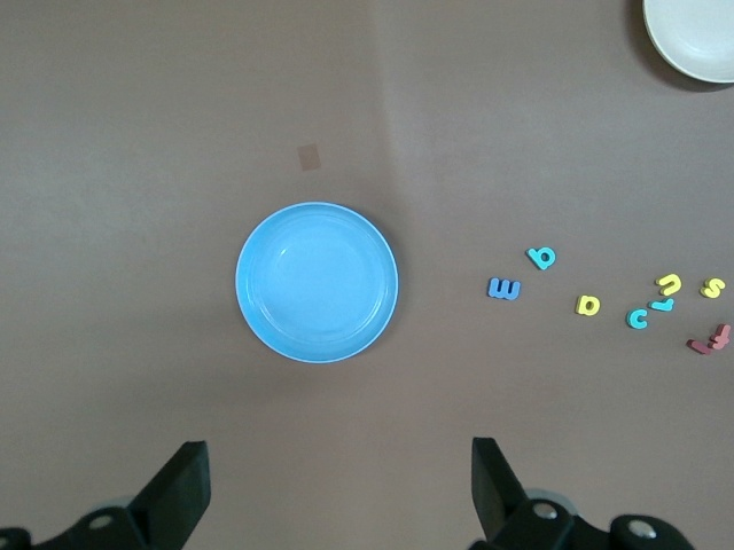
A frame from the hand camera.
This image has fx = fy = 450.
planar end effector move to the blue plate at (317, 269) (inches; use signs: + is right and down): -2.3, -1.6
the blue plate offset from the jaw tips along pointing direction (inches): 15.7
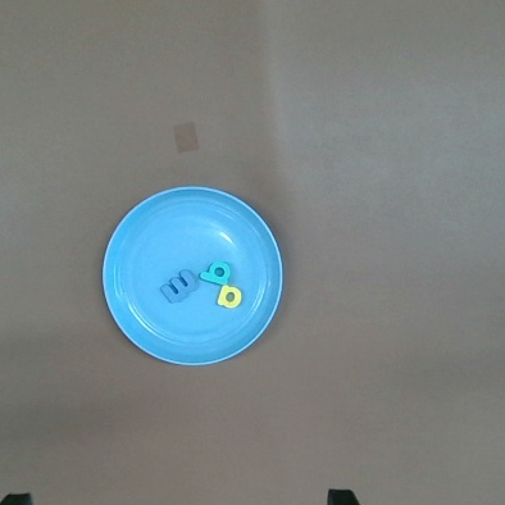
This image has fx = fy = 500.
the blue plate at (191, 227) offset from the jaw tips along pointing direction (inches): 16.0
